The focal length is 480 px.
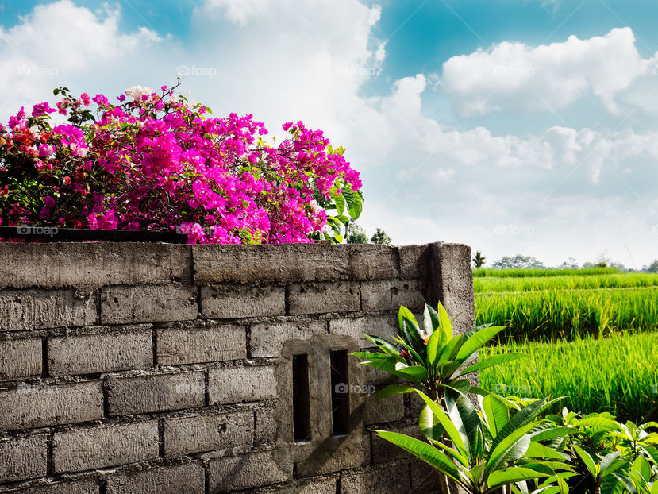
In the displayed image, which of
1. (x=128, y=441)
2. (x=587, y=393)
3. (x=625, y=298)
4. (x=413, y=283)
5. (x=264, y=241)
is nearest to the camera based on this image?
(x=128, y=441)

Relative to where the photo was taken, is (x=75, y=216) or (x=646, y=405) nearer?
(x=75, y=216)

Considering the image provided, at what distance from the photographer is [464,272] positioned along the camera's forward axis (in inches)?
95.7

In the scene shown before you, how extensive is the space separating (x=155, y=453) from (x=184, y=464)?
123 mm

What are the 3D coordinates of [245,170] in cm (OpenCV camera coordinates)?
(-57, -53, 329)

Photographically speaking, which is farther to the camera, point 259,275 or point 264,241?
point 264,241

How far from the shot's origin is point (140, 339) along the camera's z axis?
187cm

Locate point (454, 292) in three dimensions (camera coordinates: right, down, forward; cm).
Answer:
(63, 23, 238)

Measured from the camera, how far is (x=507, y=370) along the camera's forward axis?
4482 mm

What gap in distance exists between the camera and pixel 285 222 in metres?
3.29

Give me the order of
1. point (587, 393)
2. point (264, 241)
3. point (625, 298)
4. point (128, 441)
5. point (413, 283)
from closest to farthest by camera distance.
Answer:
1. point (128, 441)
2. point (413, 283)
3. point (264, 241)
4. point (587, 393)
5. point (625, 298)

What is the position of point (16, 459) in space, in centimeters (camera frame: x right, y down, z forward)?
(-109, 74, 169)

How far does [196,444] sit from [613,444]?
7.48 ft

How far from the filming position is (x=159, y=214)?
2.84m

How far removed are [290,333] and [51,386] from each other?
36.0 inches

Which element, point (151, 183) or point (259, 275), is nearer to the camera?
point (259, 275)

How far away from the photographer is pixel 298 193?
3.51 metres

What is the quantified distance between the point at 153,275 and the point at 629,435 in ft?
8.17

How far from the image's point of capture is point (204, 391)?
193cm

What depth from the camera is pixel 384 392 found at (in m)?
2.10

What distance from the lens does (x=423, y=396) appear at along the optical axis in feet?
5.71

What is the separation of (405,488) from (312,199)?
6.66 feet

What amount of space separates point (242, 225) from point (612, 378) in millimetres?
3399
